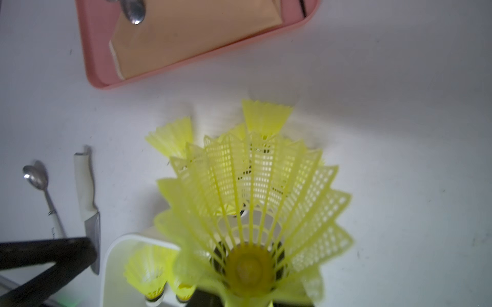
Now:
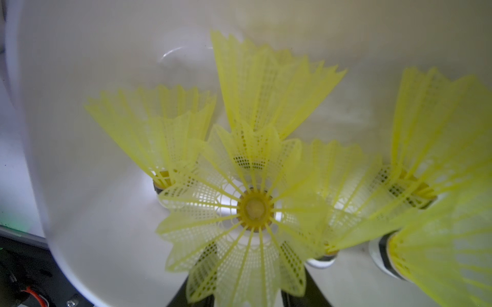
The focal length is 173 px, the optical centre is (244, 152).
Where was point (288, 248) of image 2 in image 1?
moved
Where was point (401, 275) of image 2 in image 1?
out of view
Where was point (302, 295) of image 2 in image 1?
on the gripper
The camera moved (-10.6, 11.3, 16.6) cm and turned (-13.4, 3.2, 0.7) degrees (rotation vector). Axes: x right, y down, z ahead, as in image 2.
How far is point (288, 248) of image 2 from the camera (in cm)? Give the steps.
In image 1: it moved, so can't triangulate
Depth by eye ≈ 8.5 cm
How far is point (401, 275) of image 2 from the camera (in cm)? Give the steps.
In image 1: out of view, so can't triangulate
Depth by eye ≈ 10.6 cm
